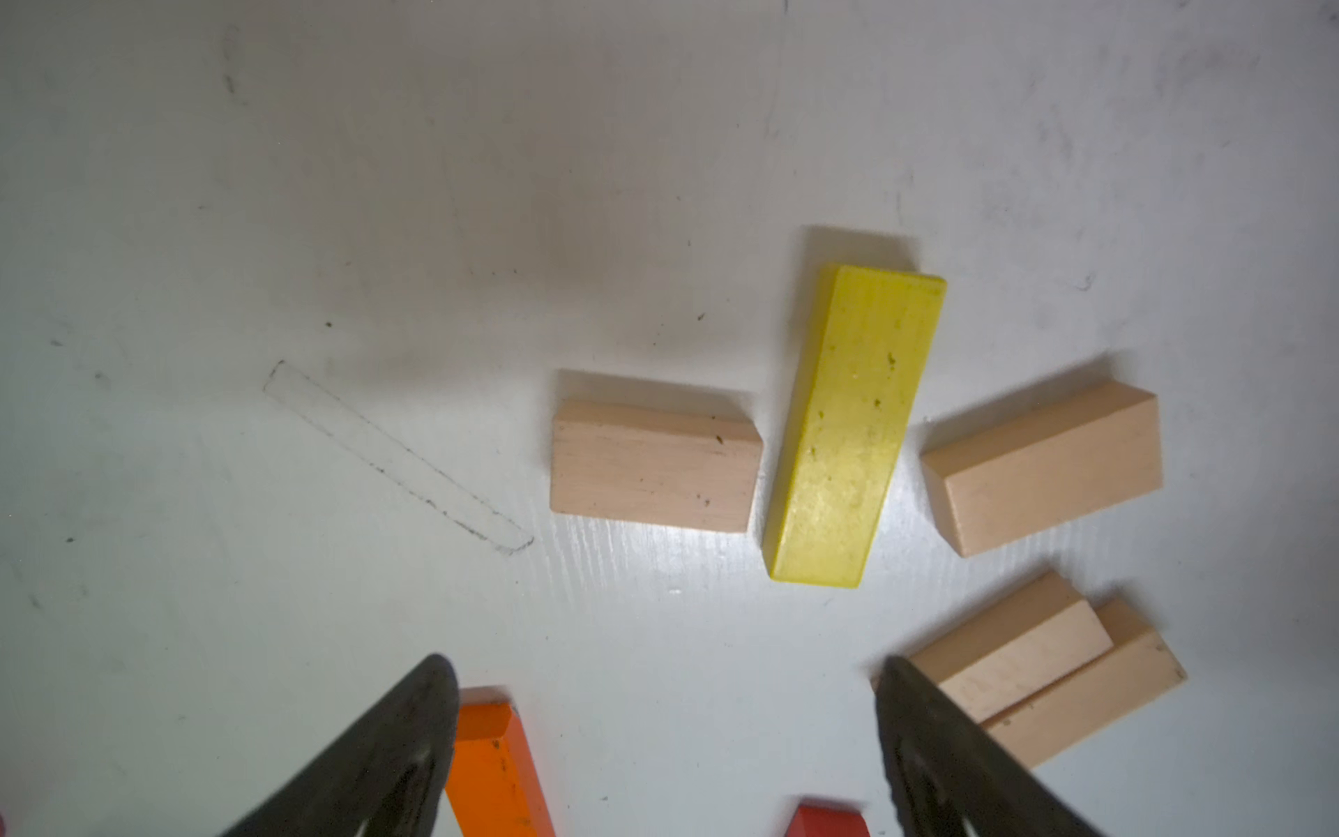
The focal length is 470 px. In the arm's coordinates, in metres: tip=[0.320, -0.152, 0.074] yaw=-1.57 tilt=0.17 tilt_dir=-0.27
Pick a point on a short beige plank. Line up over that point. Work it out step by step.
Short beige plank: at (657, 469)
Where the gripper would land: (657, 521)
Offset right in the image ~ 0.000 m
Offset up in the image ~ 0.023 m
Image right, in the arm's axes = (cos(yaw), sin(yaw)) = (cos(-1.57), sin(-1.57)) = (0.001, -1.000)
Image up, in the arm's axes = (-sin(yaw), cos(yaw)) = (1.000, 0.001)
Move = offset right * image right + offset up * image up = 0.000 * (0.001, -1.000) + 0.023 * (1.000, 0.001) = (0.023, 0.000) m
Target = tip + move = (0.320, -0.152) + (0.023, 0.000) = (0.343, -0.152) m
Distance to move = sqrt(0.023**2 + 0.000**2) = 0.023 m
Lined up before moving (within 0.02 m)? 0.023 >= 0.02, so no
